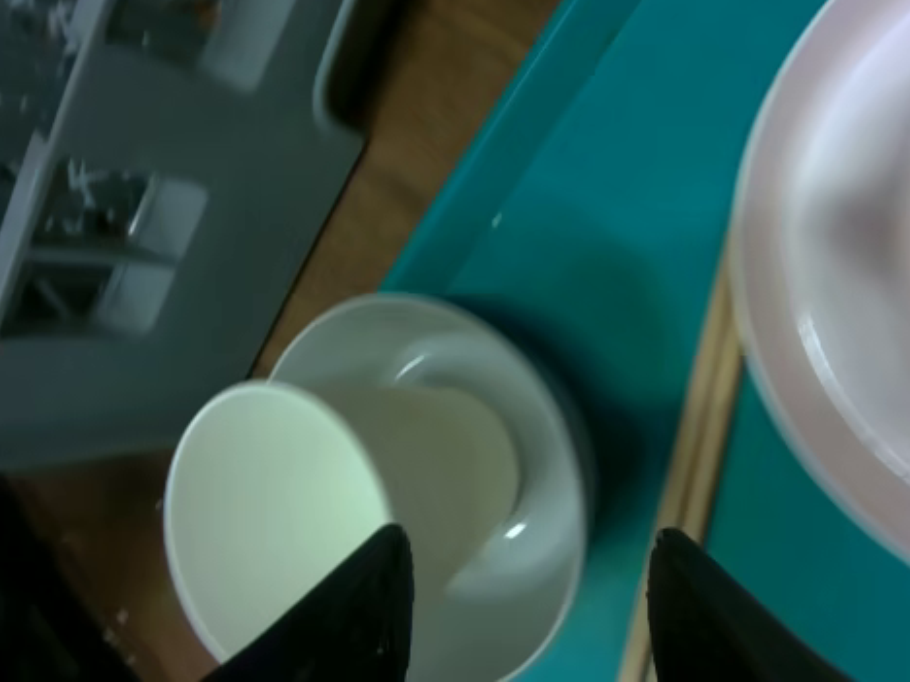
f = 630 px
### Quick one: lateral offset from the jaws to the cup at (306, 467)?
2.1 inches left

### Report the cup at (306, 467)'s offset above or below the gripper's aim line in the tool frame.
0.9 inches down

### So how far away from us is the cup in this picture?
6.0 inches

